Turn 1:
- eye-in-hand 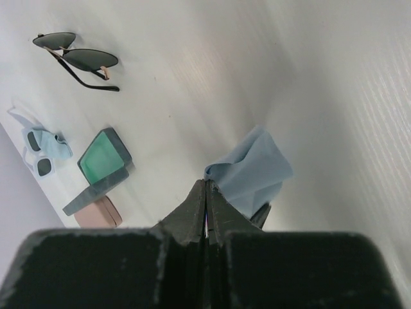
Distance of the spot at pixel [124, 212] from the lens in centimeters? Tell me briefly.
Maybe 49.3 centimetres.

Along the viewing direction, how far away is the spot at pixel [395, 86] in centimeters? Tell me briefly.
Somewhere near 16.5 centimetres.

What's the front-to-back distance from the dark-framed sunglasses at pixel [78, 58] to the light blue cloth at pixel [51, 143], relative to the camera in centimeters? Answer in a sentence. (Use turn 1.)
The light blue cloth at pixel [51, 143] sits 23.4 centimetres further back.

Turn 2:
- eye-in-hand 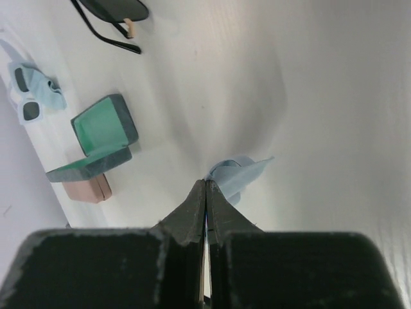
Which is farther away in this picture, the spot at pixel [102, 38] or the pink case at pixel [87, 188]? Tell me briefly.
the pink case at pixel [87, 188]

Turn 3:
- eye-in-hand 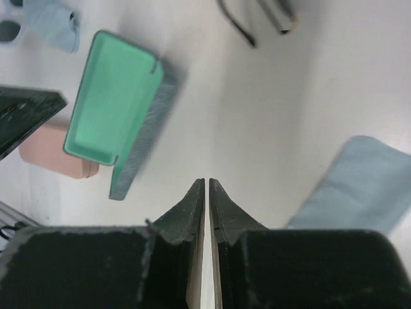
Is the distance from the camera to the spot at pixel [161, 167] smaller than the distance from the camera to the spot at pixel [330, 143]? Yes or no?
No

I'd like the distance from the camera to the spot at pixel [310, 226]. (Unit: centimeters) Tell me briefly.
Close to 24.0 centimetres.

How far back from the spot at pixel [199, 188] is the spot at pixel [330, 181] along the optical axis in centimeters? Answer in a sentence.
The spot at pixel [330, 181] is farther by 10.2 centimetres.

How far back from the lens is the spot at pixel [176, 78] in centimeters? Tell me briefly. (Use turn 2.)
Approximately 24.0 centimetres.

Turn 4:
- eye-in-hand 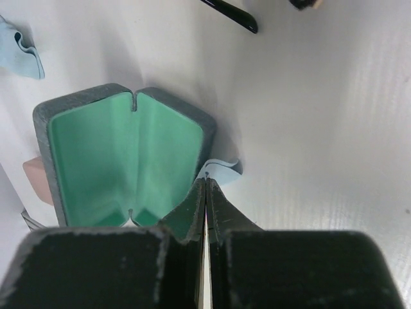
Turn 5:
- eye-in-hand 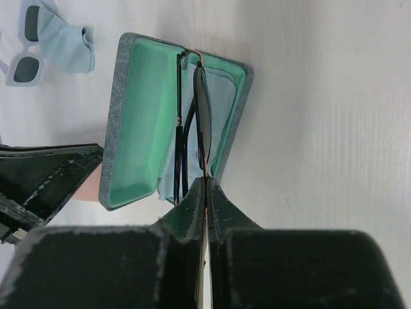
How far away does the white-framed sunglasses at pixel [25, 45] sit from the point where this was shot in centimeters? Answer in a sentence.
It's 36.1 centimetres away.

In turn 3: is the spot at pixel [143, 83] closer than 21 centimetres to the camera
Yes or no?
No

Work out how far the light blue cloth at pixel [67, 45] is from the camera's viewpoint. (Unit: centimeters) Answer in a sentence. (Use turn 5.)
It's 33.6 centimetres away.

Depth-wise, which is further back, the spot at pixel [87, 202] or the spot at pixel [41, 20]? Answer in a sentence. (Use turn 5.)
I think the spot at pixel [87, 202].

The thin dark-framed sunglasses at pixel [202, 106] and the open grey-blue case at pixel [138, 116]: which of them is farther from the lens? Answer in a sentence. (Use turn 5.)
That would be the open grey-blue case.

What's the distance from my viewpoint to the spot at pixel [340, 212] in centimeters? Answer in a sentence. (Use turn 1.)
That's 22.4 centimetres.

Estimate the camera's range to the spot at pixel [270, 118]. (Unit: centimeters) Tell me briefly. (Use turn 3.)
Maybe 24.1 centimetres.

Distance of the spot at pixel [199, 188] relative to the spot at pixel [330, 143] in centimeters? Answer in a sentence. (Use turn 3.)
They're about 15.1 centimetres apart.

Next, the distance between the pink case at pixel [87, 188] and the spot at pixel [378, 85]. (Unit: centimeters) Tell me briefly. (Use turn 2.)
~44.0 centimetres

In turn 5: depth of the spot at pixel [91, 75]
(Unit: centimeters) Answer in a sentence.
Its depth is about 34.2 centimetres.

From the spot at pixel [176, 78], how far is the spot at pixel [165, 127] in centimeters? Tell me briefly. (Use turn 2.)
Straight line: 6.2 centimetres.

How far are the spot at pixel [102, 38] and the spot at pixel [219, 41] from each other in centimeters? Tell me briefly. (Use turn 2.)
About 13.6 centimetres, straight-line.

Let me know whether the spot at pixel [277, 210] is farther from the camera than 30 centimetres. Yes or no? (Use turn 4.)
No

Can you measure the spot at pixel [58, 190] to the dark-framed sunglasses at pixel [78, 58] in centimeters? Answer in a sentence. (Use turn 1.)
It comes to 51.2 centimetres.

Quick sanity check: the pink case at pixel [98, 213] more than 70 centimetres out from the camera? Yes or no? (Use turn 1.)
No

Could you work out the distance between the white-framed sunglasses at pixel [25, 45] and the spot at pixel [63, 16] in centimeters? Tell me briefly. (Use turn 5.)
7.1 centimetres

